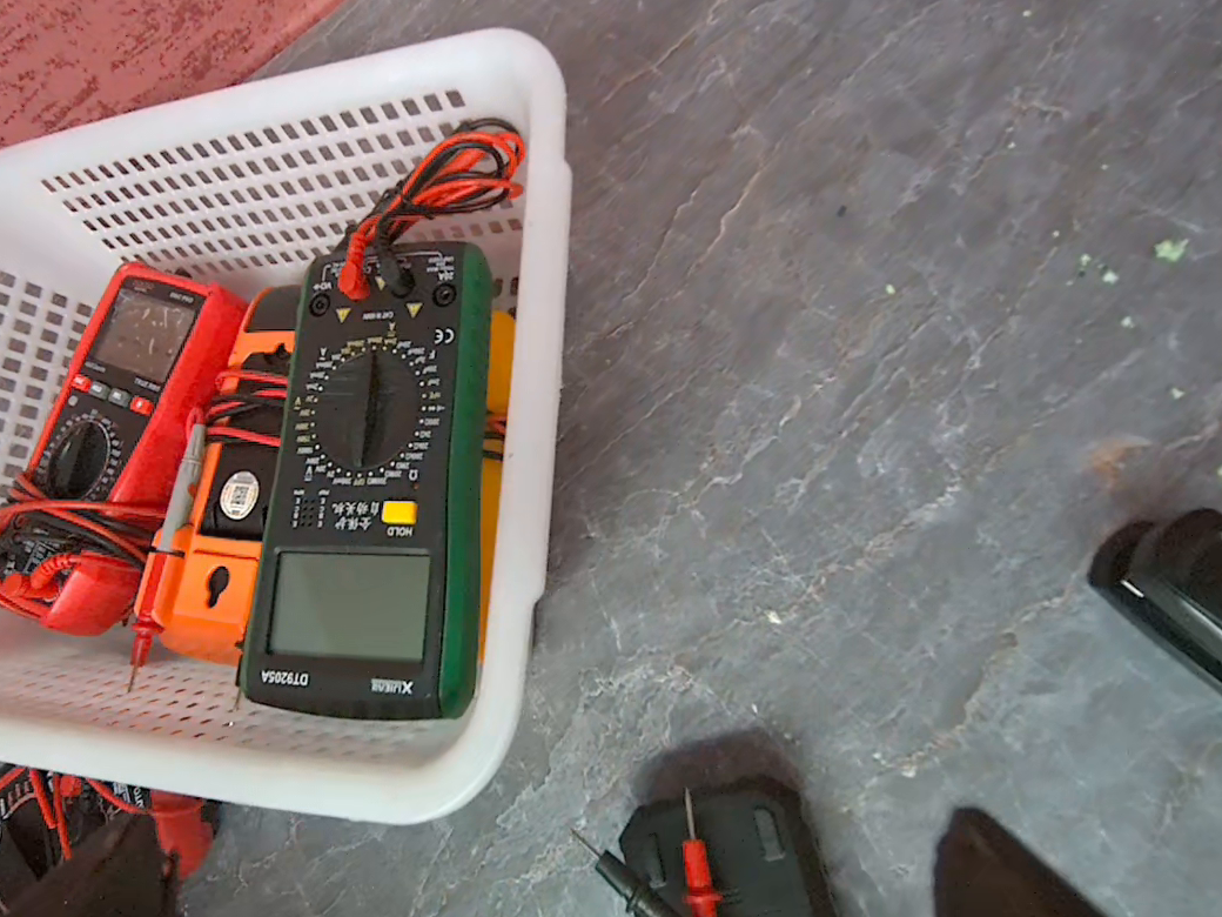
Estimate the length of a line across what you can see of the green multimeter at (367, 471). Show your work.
True size ~ 16.5 cm
Edges: (357, 717), (376, 252)
Apparent size = sqrt((376 - 357)**2 + (717 - 252)**2) = 465 px
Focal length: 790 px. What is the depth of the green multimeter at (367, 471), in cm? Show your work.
Depth = focal length * true size / apparent size = 790 * 16.5 / 465 = 28.0 cm
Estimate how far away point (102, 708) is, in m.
0.315
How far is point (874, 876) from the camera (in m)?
0.273
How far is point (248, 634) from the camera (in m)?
0.296
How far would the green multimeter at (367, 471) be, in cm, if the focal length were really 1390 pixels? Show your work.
Depth = focal length * true size / apparent size = 1390 * 16.5 / 465 = 49.3 cm
